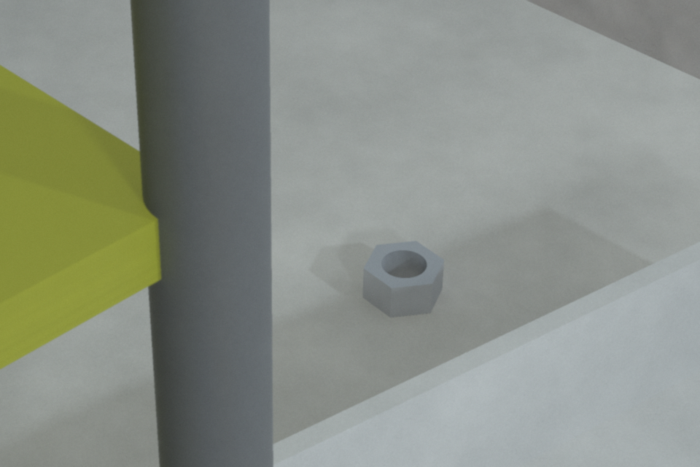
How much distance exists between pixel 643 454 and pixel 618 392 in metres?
0.02

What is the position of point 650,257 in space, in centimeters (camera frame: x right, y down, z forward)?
(11.3, 0.9, 64.1)

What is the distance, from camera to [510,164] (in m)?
0.69

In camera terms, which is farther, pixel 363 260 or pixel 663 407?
pixel 363 260

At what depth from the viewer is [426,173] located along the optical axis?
0.68 metres

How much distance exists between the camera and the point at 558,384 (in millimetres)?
534

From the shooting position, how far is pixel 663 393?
0.57 meters

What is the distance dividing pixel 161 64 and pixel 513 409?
0.28 meters

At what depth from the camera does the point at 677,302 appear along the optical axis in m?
0.55

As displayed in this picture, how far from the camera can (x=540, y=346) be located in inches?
20.37

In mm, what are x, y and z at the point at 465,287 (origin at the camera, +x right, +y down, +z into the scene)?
(42, 20, 624)

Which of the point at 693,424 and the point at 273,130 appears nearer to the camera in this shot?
the point at 693,424

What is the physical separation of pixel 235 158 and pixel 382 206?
38.9 cm

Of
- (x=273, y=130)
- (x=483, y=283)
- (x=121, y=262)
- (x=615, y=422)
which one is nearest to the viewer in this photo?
(x=121, y=262)

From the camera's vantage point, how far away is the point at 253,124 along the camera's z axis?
27.5 cm

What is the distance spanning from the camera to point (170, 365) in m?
0.30

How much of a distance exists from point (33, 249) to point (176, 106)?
0.03 meters
